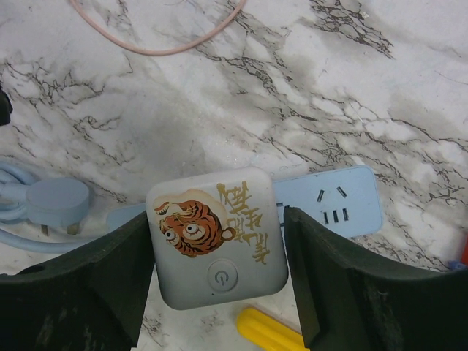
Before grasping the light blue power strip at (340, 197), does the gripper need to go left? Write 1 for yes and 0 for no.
0
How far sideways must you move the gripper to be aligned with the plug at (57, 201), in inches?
left: 4.3
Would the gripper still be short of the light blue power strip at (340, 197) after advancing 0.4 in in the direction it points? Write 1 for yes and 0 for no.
1
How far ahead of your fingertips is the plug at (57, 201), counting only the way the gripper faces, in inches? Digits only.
1.0
